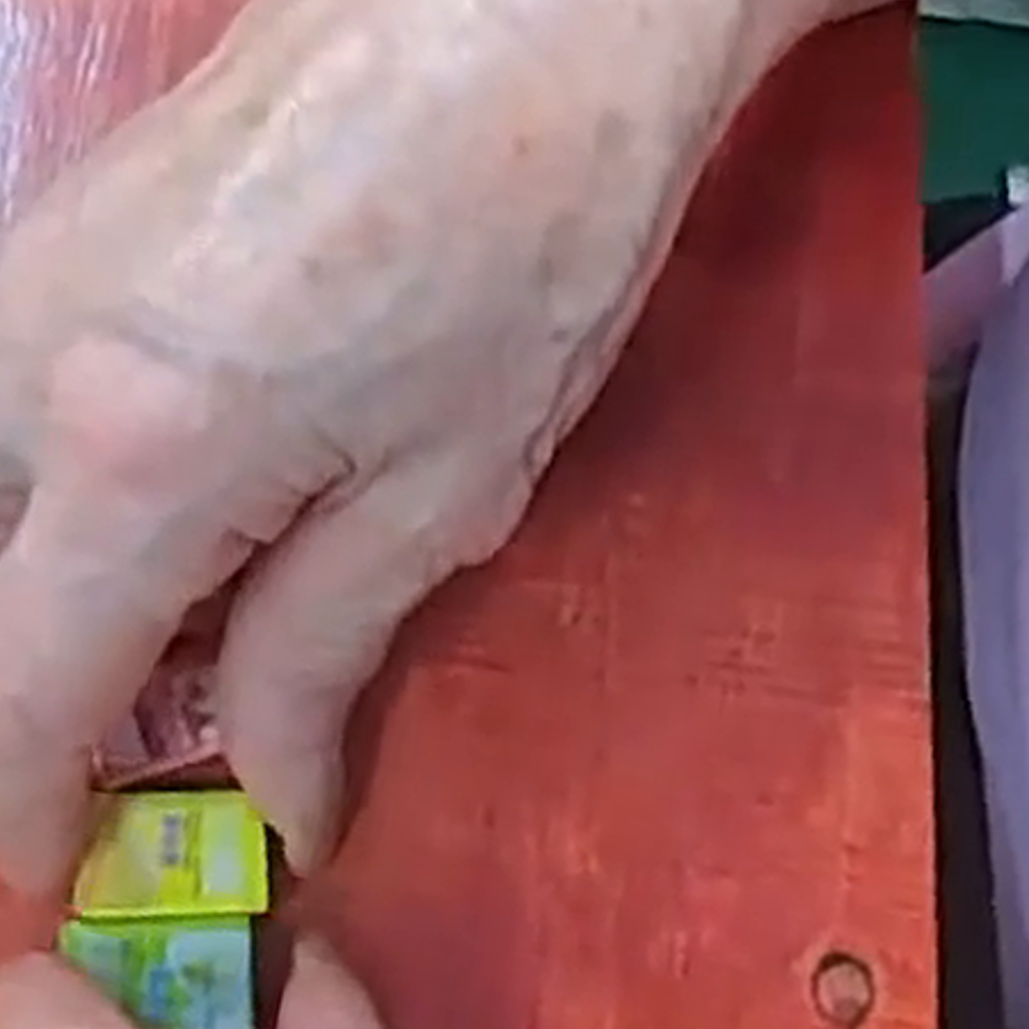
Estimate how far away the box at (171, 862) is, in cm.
23.5
